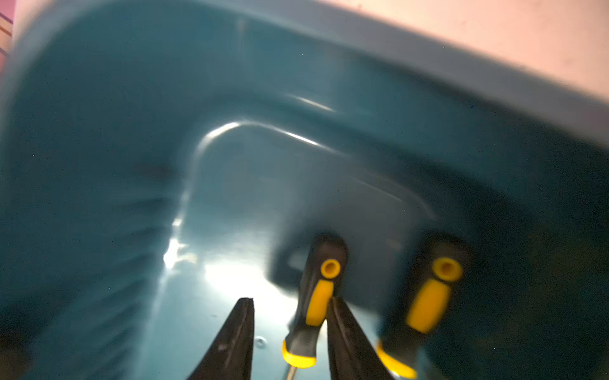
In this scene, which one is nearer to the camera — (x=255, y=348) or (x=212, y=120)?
(x=212, y=120)

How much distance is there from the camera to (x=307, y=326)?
10.4cm

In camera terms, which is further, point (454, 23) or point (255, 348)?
point (255, 348)

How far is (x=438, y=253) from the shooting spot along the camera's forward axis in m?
0.092

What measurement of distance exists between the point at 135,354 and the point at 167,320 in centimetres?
2.9

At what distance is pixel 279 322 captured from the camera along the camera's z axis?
0.120 m

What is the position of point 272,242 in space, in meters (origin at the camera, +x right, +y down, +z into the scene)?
(-0.013, 0.026, 0.112)

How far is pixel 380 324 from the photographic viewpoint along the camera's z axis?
10.5 cm

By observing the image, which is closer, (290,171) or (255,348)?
(290,171)

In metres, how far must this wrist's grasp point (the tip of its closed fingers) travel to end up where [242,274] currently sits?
0.041

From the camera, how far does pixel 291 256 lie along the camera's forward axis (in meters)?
0.111

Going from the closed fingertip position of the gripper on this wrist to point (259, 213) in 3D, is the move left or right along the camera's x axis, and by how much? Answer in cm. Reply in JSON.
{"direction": "left", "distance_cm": 2.0}

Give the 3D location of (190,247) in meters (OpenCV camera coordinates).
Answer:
(-0.061, 0.031, 0.122)

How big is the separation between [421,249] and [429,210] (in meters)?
0.017

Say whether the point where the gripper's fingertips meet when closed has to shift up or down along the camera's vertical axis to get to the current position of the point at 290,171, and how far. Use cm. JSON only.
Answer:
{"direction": "up", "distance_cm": 5.9}

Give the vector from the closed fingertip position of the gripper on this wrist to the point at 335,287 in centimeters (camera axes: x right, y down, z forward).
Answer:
(1.8, -0.7, 0.7)

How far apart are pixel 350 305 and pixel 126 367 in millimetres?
144

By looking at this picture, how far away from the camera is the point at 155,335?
136mm

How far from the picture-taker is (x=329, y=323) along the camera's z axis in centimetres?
8.8

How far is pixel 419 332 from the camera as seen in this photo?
3.82 inches

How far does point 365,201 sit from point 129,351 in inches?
6.49

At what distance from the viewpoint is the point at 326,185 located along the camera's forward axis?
0.339 feet

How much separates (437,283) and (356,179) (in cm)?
5.5

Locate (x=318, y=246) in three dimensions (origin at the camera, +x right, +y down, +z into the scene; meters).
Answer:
(0.010, 0.026, 0.103)
